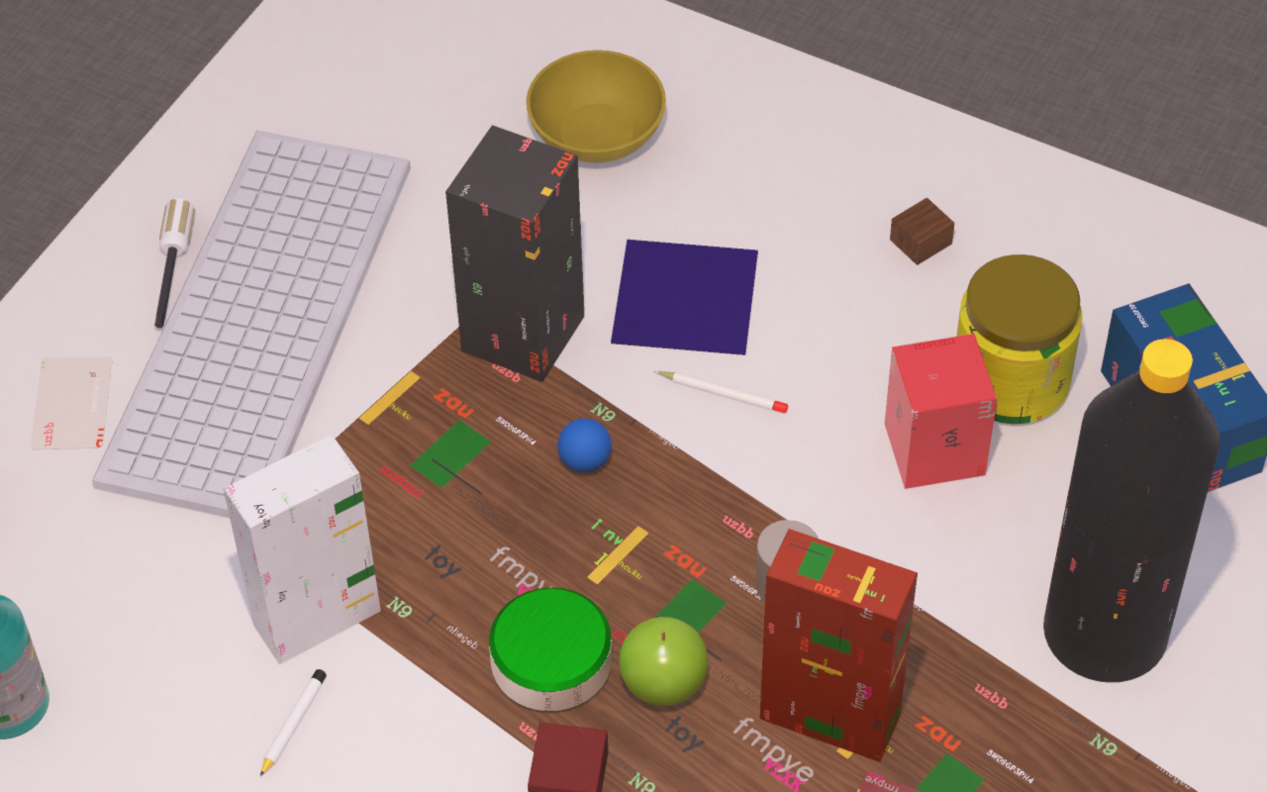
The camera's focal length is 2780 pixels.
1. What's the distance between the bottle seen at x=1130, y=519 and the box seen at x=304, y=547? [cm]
approximately 55 centimetres
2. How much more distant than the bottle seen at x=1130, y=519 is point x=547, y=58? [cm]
approximately 53 centimetres
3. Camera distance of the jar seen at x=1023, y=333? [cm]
approximately 200 centimetres
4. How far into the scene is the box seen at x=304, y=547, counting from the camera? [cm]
approximately 187 centimetres
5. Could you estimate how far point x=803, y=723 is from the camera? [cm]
approximately 190 centimetres
